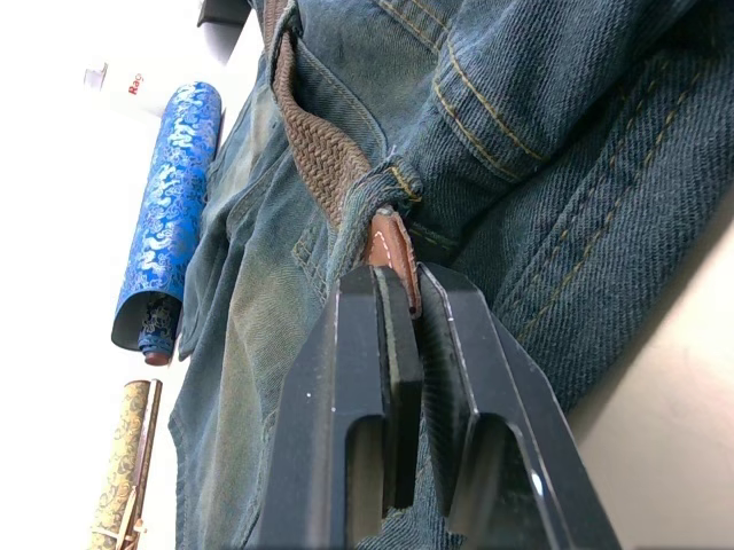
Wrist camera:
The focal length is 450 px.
From the camera's viewpoint, the closer of the surface at (405,63) and the surface at (516,28) is the surface at (516,28).
The estimated depth of the surface at (719,345) from the camera is seventy-five millimetres.
Between the surface at (256,230) and the surface at (407,203), the greater distance from the camera belongs to the surface at (256,230).
The picture puts the surface at (440,104) at a depth of one hundred twelve millimetres.
